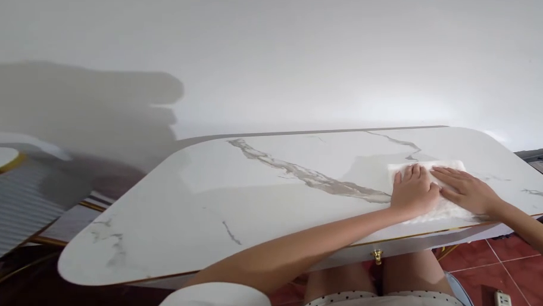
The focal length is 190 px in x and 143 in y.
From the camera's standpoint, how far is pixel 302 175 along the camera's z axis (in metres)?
0.443

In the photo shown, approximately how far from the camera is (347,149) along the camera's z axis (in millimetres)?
486

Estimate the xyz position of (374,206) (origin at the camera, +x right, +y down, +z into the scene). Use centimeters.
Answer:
(15.2, 12.2, 30.1)

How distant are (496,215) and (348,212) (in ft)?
0.808

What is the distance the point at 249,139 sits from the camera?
64.7 centimetres

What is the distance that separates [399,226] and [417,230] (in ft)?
0.109

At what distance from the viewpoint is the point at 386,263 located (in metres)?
0.455

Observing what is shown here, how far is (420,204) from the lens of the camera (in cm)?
22.0

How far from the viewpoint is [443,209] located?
0.221 metres

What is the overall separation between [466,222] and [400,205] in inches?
5.15

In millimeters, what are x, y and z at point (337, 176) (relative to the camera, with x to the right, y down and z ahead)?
(114, 61, 407)

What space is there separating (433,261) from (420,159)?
38.7 cm

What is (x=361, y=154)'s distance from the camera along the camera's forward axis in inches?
17.77

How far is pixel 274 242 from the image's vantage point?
241 mm

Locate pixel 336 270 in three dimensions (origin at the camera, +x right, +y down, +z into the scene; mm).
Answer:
(119, 374, 437)

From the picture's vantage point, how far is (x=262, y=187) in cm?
44.0

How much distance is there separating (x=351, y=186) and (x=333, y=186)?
1.41 inches

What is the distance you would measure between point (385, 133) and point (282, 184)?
330 mm
